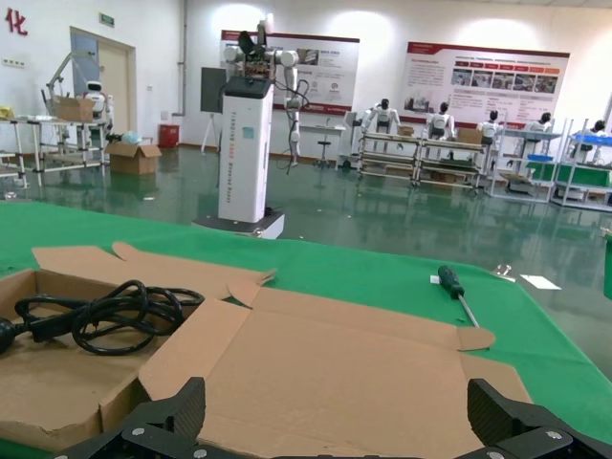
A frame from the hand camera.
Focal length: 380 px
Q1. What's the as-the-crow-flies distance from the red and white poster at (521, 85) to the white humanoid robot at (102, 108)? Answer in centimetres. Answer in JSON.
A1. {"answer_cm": 642.4}

